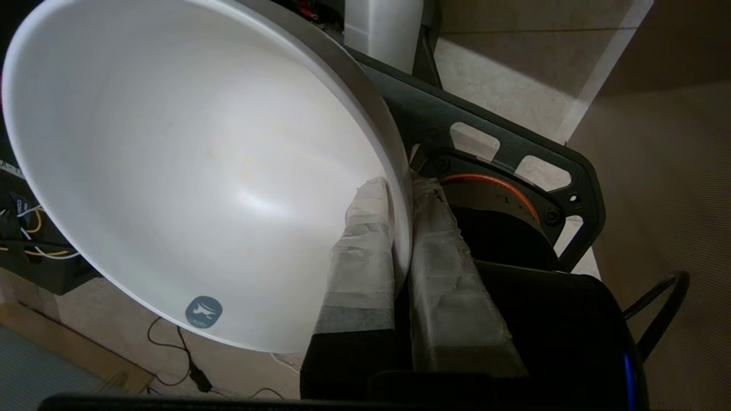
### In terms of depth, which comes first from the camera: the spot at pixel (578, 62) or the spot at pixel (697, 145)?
spot at pixel (697, 145)

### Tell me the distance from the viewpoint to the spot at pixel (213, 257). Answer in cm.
19.3

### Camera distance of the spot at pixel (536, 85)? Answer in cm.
63.4

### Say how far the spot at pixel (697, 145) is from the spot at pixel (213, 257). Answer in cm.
36.0

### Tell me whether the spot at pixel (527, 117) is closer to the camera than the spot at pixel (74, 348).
yes

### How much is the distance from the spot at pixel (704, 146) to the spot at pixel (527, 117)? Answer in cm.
41.1

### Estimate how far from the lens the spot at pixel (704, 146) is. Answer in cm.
27.7

